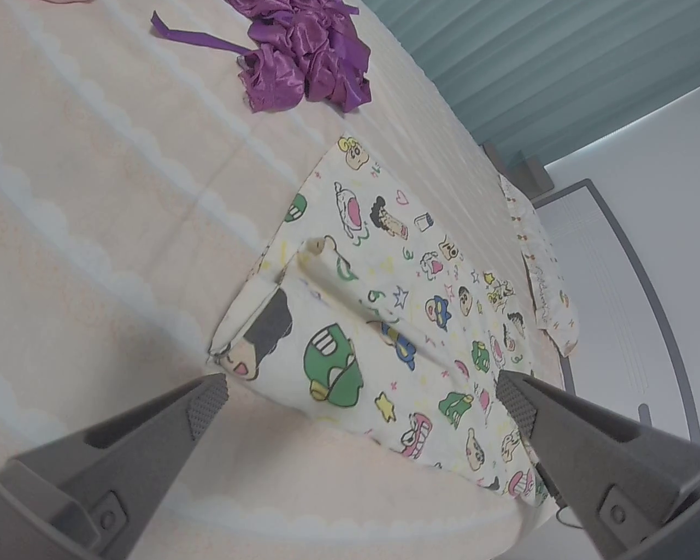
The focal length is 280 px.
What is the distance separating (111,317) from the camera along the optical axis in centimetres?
11.1

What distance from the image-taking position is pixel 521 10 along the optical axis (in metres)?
0.82

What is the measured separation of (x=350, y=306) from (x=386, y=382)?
64 millimetres

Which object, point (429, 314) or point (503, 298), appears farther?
point (503, 298)

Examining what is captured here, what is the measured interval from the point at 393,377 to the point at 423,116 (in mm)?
678

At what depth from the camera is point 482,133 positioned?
143.8 centimetres

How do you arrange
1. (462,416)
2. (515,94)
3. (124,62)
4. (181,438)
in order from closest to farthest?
(181,438) < (124,62) < (462,416) < (515,94)

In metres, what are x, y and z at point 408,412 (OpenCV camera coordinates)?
(0.044, 0.103, 0.210)

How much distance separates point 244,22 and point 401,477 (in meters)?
0.49

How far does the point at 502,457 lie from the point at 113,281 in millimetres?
455

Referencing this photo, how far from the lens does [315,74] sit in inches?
10.32

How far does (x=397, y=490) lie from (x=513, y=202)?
118.2cm

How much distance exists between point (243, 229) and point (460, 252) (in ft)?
1.24

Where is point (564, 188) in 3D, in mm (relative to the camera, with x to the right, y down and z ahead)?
(1249, -498, 1330)

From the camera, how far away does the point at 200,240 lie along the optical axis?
0.16 meters

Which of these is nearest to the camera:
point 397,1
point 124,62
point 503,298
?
point 124,62

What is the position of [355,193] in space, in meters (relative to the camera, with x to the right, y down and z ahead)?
(0.005, -0.088, 0.279)

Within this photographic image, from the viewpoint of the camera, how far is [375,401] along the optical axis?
7.32 inches

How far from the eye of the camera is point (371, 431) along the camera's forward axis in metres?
0.18

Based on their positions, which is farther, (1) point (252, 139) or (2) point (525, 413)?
(1) point (252, 139)

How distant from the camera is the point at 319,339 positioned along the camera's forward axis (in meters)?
0.16

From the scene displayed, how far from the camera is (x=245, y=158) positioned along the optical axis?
200mm

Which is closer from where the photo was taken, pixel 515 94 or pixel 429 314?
pixel 429 314
